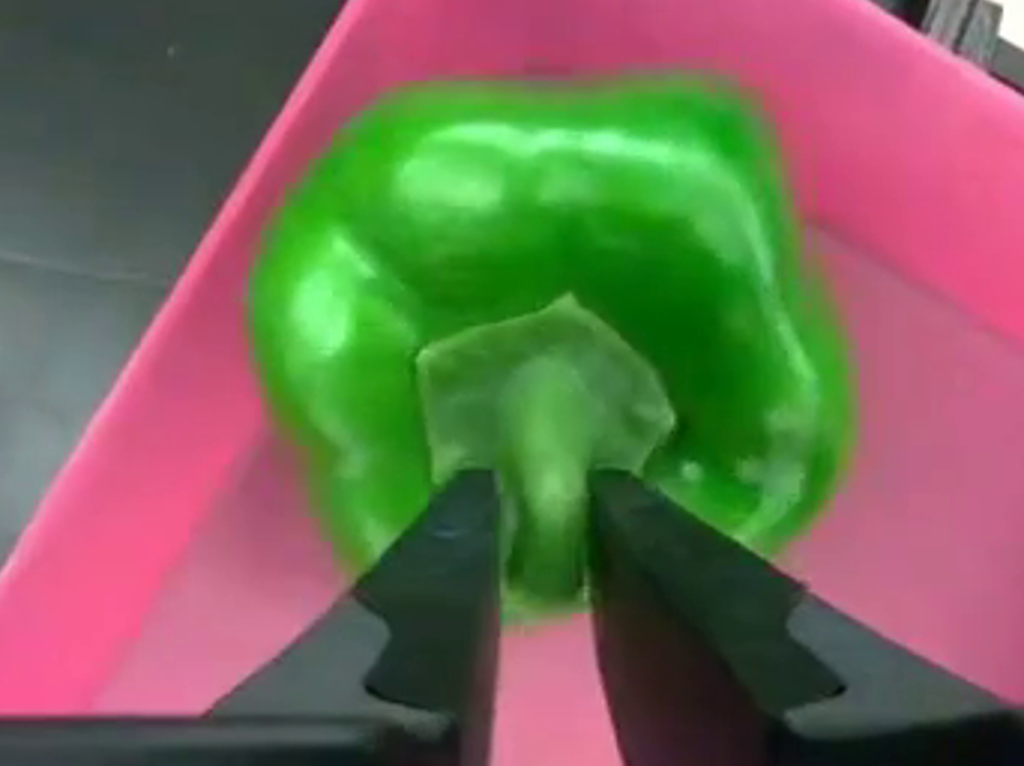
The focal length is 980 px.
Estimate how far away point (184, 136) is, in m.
0.195
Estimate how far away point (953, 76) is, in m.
0.121
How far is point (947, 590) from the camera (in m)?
0.186
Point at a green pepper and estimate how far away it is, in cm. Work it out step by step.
Location: (540, 312)
Edge pixels: (270, 409), (794, 263)
Apparent span = √((794 - 270)² + (409 - 263)²) = 544 px
Physical span ≈ 6.3 cm
Depth = focal length × physical span / apparent span = 980 × 6.3 / 544 = 11.3 cm
